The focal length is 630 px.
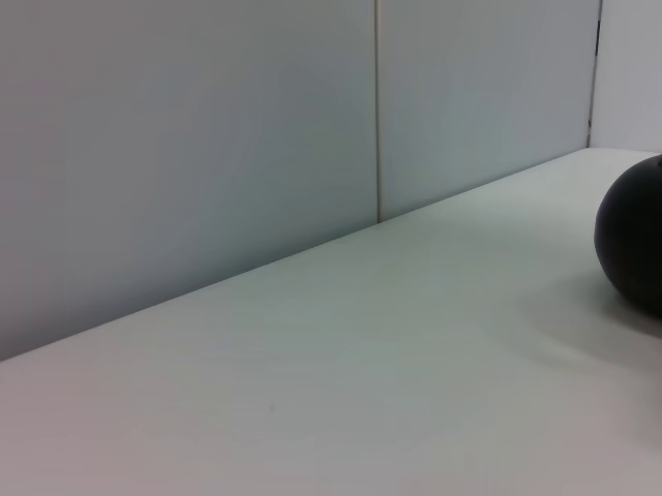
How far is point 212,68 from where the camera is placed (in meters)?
0.433

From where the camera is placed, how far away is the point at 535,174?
0.720 metres

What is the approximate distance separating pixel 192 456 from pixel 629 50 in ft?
2.403

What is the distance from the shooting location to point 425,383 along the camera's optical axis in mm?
323

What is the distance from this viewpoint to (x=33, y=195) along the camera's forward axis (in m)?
0.374

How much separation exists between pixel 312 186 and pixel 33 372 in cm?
25.4

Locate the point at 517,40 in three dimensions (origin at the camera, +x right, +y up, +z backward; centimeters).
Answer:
(20.4, 22.2, -67.0)

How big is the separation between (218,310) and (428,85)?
0.306 metres

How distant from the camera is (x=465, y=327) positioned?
37.9 centimetres

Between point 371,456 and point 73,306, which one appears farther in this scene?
point 73,306

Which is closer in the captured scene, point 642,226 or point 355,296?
point 642,226

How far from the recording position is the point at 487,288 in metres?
0.429

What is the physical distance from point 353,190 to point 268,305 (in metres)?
0.169

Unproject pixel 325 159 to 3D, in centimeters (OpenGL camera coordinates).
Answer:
(0.1, 7.6, -52.3)

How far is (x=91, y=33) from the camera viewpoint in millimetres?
375

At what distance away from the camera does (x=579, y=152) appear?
81.0 cm

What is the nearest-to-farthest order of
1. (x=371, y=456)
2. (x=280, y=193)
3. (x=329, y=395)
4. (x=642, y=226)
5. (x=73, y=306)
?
(x=371, y=456), (x=329, y=395), (x=642, y=226), (x=73, y=306), (x=280, y=193)

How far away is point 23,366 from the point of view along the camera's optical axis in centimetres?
36.8

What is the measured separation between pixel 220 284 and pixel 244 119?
0.403 ft

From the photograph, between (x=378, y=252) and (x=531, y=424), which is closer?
(x=531, y=424)

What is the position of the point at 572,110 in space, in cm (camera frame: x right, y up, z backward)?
(30.7, 17.4, -78.6)

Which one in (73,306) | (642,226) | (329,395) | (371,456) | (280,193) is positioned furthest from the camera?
(280,193)

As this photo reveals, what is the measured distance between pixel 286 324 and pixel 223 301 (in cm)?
6.2
